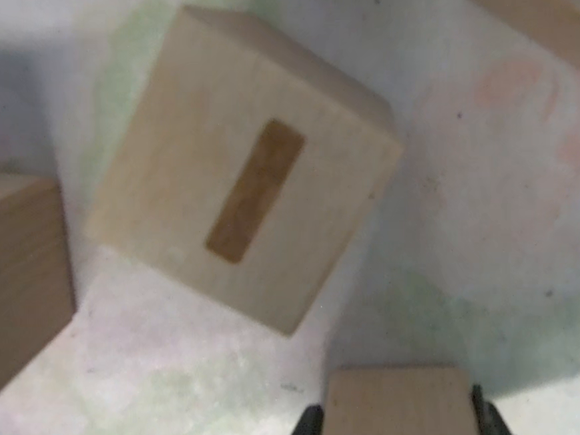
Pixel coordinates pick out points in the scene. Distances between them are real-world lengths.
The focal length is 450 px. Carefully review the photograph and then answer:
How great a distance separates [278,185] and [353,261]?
40mm

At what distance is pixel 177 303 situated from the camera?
0.334 feet

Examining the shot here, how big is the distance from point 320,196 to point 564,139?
5.3 centimetres

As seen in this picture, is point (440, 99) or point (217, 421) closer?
point (440, 99)

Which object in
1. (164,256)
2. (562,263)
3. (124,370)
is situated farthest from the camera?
(124,370)

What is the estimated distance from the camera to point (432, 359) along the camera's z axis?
99 millimetres

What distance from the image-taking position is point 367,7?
0.242 ft

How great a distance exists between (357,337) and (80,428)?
65 millimetres

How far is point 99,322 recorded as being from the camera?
10.6 cm

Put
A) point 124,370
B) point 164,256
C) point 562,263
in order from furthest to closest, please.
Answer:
1. point 124,370
2. point 562,263
3. point 164,256

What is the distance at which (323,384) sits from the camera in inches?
4.12

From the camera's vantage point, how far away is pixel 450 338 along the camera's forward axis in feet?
0.316

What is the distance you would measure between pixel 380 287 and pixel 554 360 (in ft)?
0.141

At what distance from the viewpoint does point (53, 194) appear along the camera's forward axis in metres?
0.093

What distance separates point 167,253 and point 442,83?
0.171ft

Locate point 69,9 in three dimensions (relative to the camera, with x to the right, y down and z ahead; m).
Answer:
(-0.037, -0.034, 0.083)

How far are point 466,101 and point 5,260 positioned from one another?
8.1cm

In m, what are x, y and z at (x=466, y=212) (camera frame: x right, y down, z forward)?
(0.035, -0.001, 0.085)

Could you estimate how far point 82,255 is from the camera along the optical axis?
0.100 metres

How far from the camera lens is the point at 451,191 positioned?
84 mm

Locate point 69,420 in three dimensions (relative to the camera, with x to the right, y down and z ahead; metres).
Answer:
(-0.046, 0.040, 0.117)

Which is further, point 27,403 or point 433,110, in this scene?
point 27,403

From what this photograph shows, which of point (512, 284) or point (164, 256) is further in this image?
point (512, 284)
